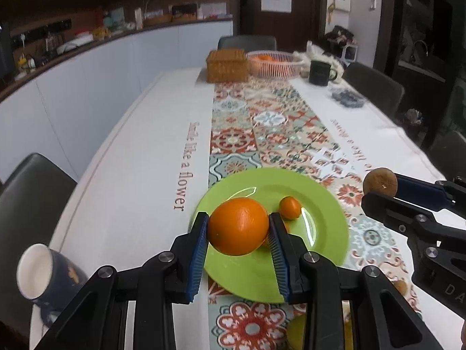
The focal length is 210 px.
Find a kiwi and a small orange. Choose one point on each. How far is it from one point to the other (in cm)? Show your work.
Kiwi: pixel (380, 181), depth: about 11.7 cm
Small orange: pixel (290, 207), depth: about 27.9 cm
Gap across the image: about 5.2 cm
Depth gap = 27.9 - 11.7 = 16.2 cm
Total distance = sqrt(gap across the image^2 + depth gap^2) = sqrt(5.2^2 + 16.2^2) = 17.0 cm
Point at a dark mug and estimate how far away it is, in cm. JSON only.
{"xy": [320, 72], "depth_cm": 71.7}
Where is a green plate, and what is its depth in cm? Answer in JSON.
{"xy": [322, 206], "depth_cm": 29.6}
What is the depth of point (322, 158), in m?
0.41
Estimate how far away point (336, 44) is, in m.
1.63
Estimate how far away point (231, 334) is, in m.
0.18
